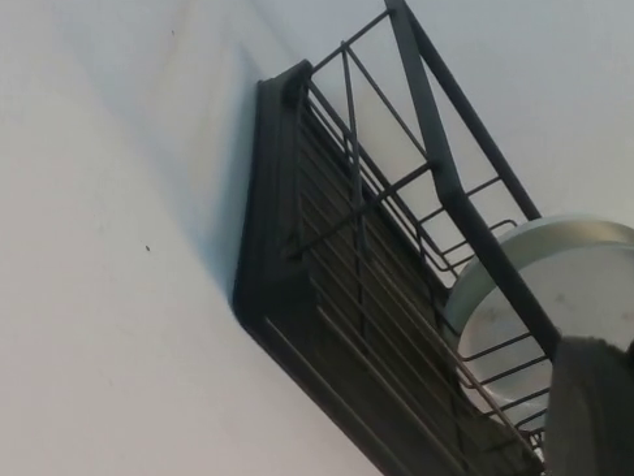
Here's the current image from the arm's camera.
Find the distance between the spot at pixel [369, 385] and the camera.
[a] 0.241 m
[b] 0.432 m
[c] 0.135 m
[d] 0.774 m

b

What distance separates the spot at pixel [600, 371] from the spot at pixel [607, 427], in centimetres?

1.5 cm

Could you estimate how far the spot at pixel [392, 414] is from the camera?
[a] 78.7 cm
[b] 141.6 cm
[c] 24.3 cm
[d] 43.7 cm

d

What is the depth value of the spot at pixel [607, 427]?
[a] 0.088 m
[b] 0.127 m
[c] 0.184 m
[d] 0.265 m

a

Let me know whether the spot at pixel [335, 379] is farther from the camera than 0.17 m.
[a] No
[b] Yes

b

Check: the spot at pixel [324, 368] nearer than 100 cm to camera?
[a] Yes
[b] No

a

